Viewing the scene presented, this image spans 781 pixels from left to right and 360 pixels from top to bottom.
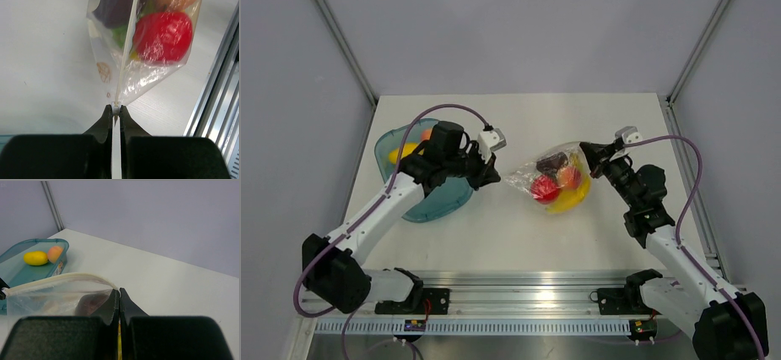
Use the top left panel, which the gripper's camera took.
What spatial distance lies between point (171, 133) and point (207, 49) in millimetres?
245

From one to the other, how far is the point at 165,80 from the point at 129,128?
0.993 feet

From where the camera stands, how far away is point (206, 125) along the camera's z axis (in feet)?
1.193

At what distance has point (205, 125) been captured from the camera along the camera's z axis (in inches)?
14.30

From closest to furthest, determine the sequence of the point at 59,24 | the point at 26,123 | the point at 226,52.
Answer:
the point at 26,123, the point at 59,24, the point at 226,52

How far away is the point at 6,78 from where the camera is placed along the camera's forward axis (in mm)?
332

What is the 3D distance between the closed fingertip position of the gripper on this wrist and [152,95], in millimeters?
224

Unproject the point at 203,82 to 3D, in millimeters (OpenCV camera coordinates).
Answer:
(218, -21, 376)

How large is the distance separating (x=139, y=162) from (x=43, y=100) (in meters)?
0.352

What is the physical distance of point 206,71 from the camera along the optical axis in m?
0.379

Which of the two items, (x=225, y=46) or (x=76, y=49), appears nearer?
(x=76, y=49)

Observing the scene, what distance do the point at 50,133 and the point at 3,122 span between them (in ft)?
0.348

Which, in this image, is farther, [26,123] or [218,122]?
[218,122]

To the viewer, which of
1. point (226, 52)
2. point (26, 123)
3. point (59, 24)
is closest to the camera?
point (26, 123)

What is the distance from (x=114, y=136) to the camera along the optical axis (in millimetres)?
73

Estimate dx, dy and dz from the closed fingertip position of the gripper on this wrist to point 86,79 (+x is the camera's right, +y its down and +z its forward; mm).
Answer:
(-78, -47, 199)

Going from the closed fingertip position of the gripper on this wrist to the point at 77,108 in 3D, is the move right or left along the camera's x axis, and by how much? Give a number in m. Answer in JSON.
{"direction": "left", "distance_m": 0.096}

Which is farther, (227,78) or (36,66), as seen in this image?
(227,78)

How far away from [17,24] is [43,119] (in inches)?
9.35

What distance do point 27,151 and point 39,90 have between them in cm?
34.7

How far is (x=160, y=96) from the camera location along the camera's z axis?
14.19 inches

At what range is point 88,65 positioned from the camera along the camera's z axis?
0.352 metres

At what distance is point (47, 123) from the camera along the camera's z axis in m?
0.329

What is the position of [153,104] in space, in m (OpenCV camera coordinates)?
(0.082, 0.034, 0.357)

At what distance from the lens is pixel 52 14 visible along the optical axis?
1.174 ft

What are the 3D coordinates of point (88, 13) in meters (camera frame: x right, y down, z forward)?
(-0.079, -0.196, 0.365)

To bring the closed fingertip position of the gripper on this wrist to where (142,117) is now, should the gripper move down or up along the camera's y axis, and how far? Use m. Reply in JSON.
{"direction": "down", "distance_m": 0.045}
